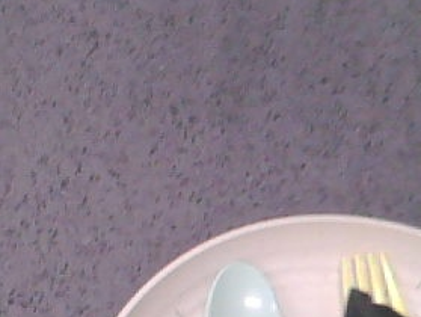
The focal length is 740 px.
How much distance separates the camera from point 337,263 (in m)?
0.314

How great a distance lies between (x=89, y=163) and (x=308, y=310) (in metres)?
0.120

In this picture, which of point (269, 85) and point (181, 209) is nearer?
point (181, 209)

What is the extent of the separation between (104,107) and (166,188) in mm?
57

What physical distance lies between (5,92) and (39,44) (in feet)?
0.123

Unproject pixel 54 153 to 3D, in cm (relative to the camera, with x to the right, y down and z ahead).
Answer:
(-7.4, -0.3, 34.9)

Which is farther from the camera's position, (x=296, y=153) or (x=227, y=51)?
(x=227, y=51)

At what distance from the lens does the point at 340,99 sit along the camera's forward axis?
379mm

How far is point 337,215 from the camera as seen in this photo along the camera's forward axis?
0.307 meters

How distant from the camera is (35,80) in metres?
0.376

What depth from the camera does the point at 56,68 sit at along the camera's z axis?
38.2cm

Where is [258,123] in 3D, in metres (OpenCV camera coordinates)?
(0.023, -0.017, 0.367)

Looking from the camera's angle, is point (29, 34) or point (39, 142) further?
point (29, 34)

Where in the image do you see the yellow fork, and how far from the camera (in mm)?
(374, 278), 310 mm

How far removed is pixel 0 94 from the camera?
36.9cm

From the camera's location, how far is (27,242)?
1.049 ft

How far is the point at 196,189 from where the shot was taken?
13.49 inches

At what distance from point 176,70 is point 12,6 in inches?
4.04
